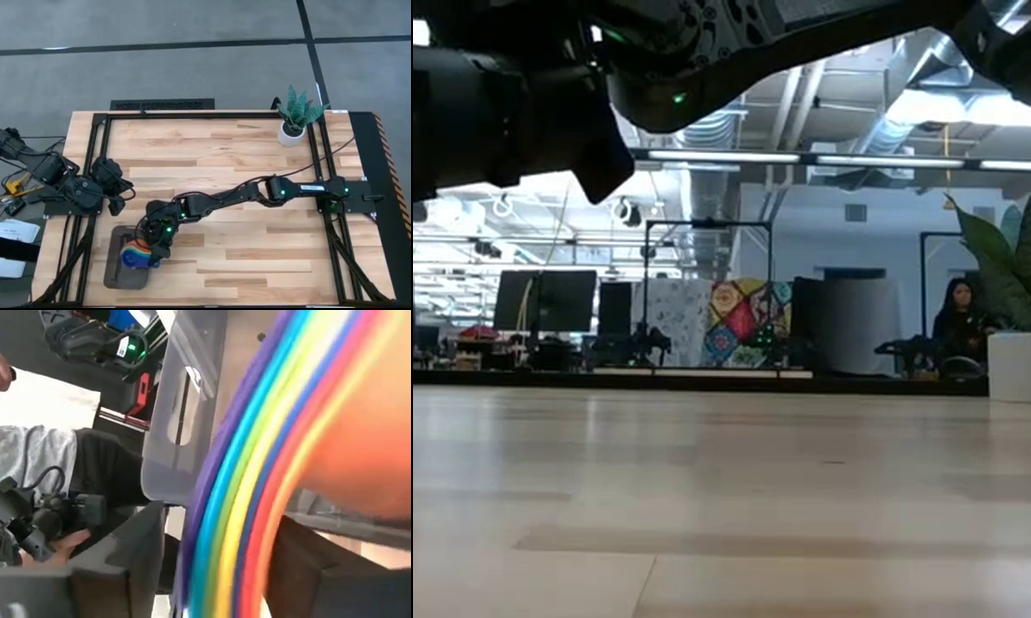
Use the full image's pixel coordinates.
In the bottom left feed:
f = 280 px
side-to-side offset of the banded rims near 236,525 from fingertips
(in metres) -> 0.005 m to the right
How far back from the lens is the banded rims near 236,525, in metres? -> 0.073 m
